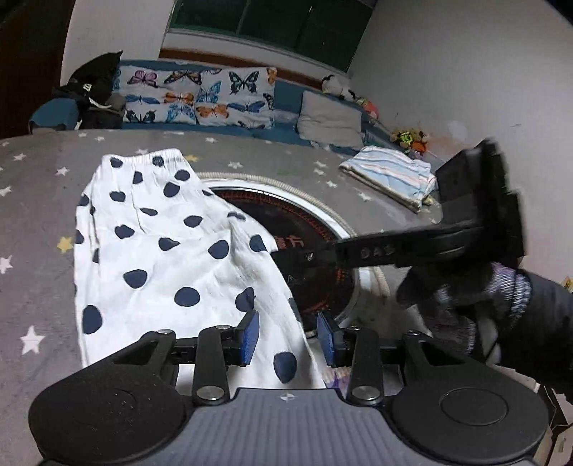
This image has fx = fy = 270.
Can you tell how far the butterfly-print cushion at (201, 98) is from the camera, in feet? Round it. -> 5
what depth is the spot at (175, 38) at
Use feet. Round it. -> 5
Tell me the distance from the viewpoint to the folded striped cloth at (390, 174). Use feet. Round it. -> 2
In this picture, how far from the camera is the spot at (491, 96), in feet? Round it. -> 4
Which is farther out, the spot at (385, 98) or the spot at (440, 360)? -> spot at (385, 98)
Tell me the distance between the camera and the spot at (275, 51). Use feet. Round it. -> 7
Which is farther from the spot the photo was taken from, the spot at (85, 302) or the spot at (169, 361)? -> spot at (85, 302)
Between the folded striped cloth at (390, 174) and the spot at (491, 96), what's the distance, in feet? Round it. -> 6
